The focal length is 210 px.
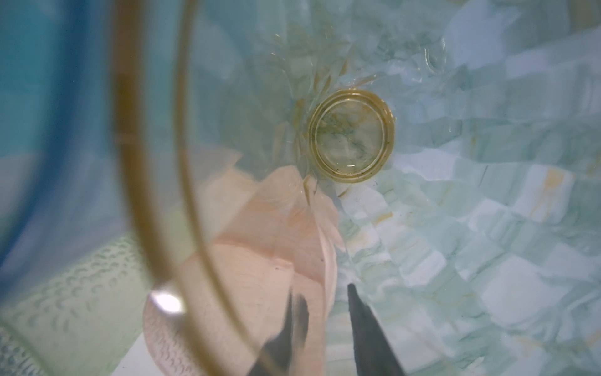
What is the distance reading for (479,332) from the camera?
0.191 meters

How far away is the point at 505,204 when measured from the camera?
6.59 inches

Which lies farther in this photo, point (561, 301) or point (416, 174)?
point (561, 301)

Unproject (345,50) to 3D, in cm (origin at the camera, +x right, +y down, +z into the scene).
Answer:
(1.9, -8.3, 14.2)

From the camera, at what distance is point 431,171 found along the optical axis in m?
0.160

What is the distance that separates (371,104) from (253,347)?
16.2 cm

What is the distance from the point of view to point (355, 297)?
0.589 ft

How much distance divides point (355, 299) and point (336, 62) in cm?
17.5

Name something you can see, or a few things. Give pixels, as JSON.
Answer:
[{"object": "clear amber glass", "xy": [351, 136]}]

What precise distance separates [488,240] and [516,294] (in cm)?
6.0

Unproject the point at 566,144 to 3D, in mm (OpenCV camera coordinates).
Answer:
(188, -27, 159)

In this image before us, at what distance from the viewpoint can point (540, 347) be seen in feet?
0.645

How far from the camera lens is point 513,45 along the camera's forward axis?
14.4 cm

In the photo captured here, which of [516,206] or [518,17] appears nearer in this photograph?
[518,17]

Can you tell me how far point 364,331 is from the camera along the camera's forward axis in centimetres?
7.0

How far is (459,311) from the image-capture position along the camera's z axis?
0.186 m

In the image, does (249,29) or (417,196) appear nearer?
(249,29)

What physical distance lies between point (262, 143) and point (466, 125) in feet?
0.487
